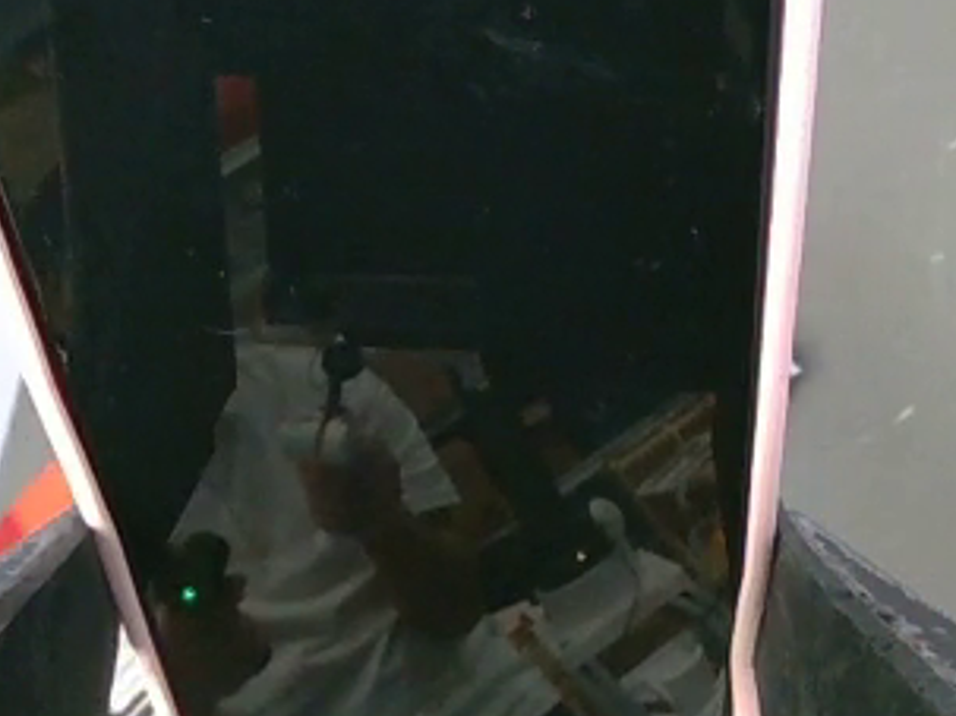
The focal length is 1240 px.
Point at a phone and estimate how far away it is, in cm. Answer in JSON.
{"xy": [389, 146], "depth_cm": 10.8}
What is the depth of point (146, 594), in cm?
14.1
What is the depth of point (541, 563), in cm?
13.7
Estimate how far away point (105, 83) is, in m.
0.105
